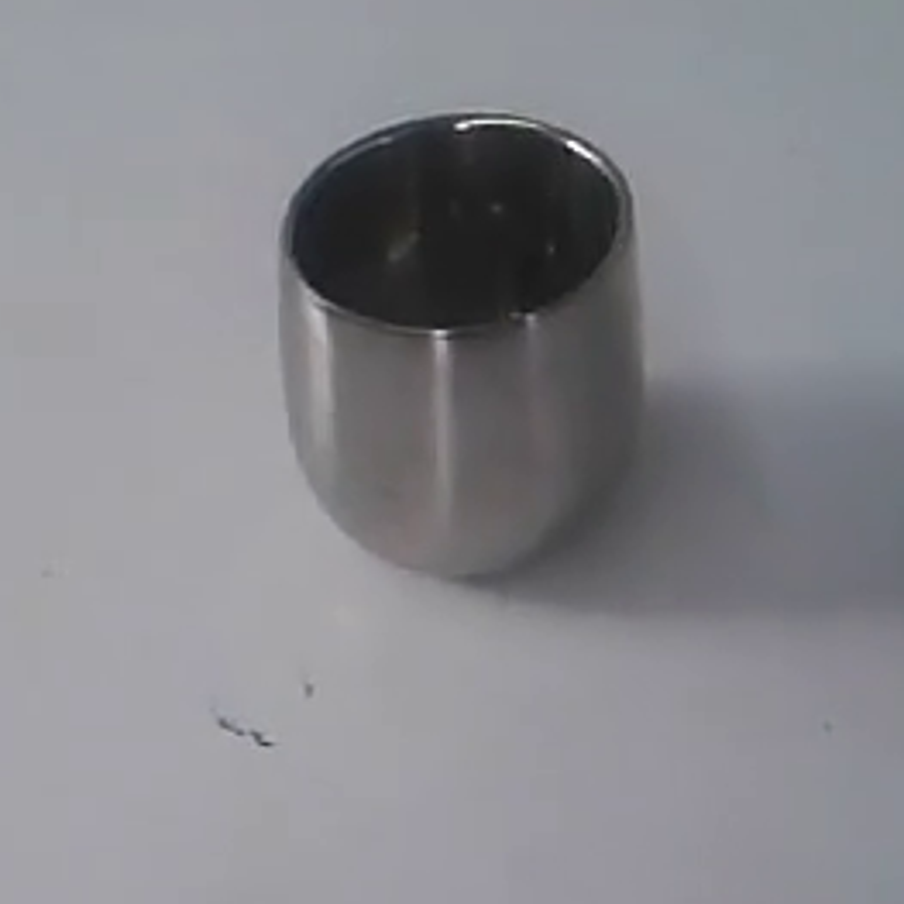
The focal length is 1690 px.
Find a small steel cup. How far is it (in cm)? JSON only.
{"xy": [462, 276], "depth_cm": 37.0}
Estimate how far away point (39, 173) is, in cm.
49.3
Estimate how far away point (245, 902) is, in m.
0.320
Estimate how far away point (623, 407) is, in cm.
33.8
